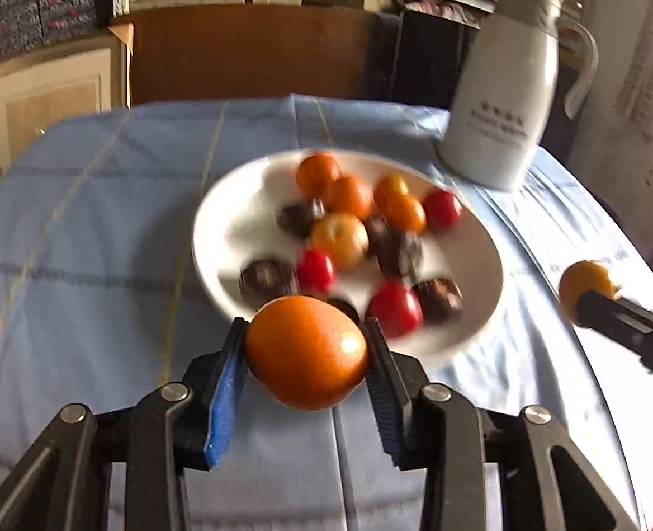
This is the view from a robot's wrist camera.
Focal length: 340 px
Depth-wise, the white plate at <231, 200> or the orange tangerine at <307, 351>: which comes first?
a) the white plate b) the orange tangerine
b
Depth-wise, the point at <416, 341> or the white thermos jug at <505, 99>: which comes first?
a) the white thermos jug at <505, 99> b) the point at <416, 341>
b
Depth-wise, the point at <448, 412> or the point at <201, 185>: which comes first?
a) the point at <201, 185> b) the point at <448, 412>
b
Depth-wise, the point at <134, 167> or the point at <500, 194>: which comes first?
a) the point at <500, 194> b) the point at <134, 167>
b
